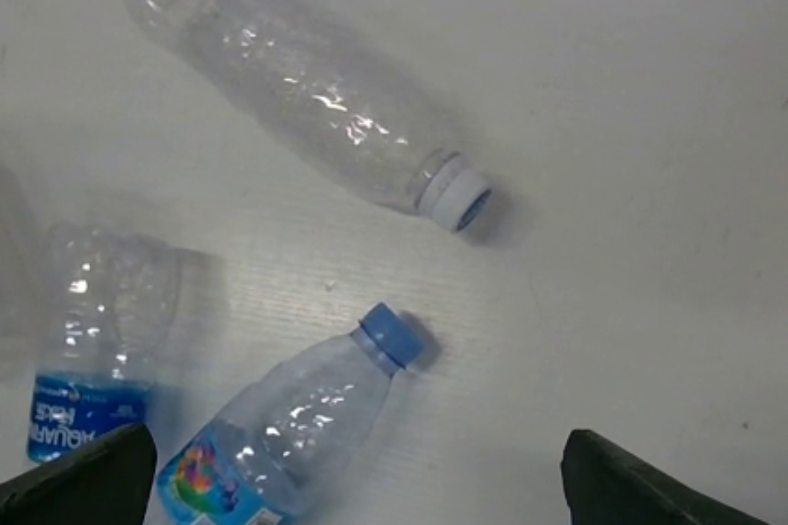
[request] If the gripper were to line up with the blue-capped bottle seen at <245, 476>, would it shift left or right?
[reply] left
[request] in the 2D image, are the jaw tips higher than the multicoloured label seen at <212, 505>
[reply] yes
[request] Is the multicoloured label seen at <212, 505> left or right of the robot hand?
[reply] left
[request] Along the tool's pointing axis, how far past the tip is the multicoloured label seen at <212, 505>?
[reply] about 7.2 cm
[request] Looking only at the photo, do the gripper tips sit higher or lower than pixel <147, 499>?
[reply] higher
